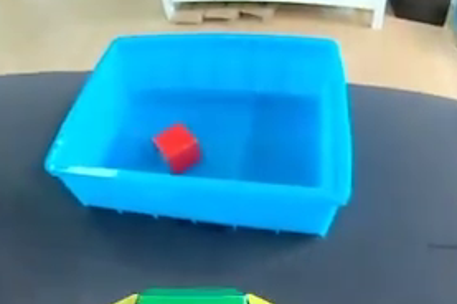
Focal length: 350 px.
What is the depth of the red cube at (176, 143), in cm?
30.9
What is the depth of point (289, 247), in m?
0.268
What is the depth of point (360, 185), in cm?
28.6
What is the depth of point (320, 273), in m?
0.251
